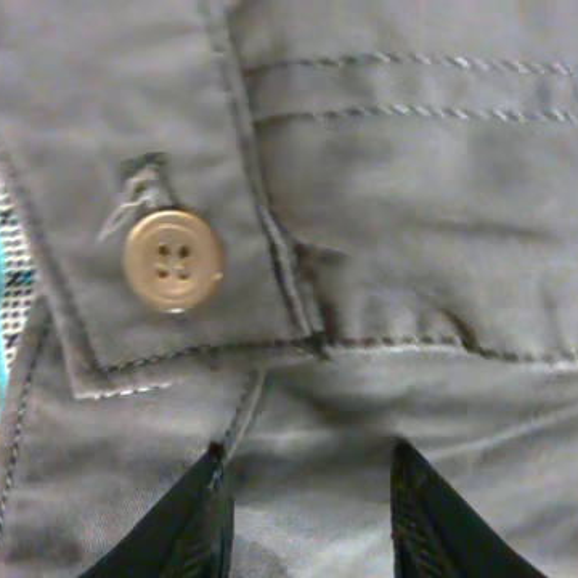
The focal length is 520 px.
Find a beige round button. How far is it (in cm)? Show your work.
Position in the image: (172, 260)
Endpoints: (137, 223), (209, 296)
Size in pixels = √((209 - 137)² + (296 - 223)²) = 103 px
Physical size ≈ 1.8 cm
Distance = focal length · physical size / size in pixels = 520 · 1.8 / 103 = 9.1 cm
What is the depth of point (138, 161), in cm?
9.1
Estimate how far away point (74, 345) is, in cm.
9.2
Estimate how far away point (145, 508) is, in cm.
9.8
